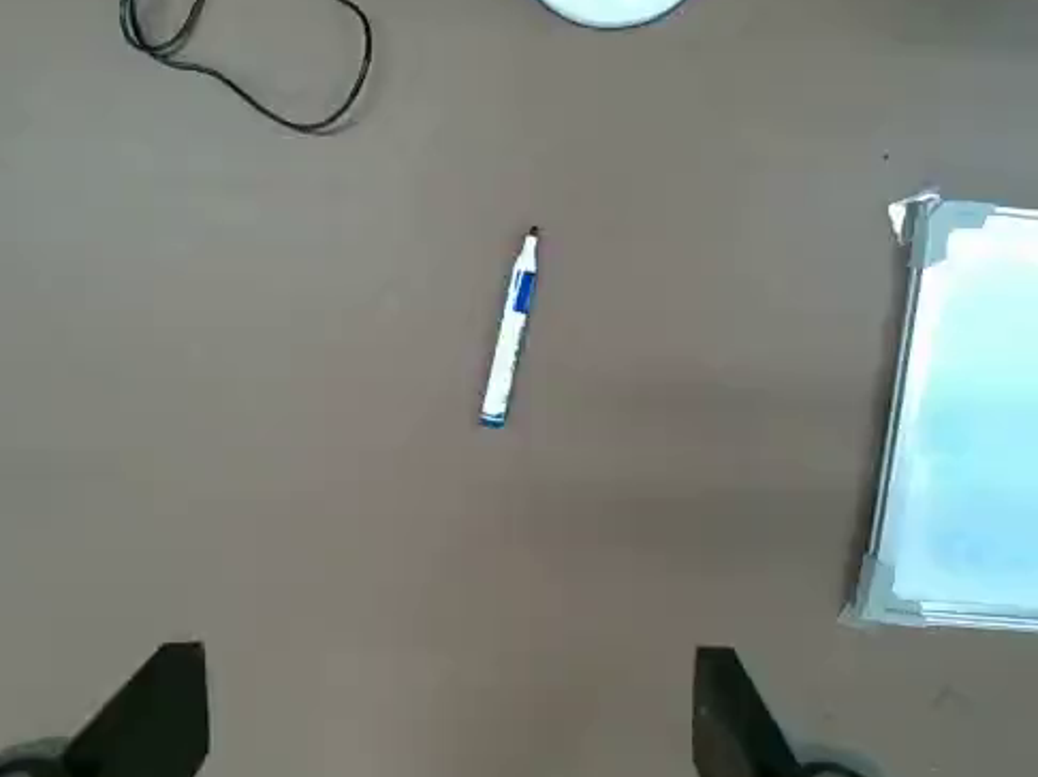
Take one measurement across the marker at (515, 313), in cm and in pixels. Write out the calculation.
Real size ≈ 13.5 cm
Endpoints: (491, 425), (534, 227)
Size in the image = sqrt((534 - 491)^2 + (425 - 227)^2) = 203 px
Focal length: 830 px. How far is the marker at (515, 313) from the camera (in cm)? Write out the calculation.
Depth = focal length * real size / size in the image = 830 * 13.5 / 203 = 55.2 cm
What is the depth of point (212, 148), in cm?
54.4
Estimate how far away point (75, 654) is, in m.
0.583
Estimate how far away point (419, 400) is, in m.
0.567
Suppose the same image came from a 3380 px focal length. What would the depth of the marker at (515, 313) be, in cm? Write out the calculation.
Depth = focal length * real size / size in the image = 3380 * 13.5 / 203 = 224.8 cm
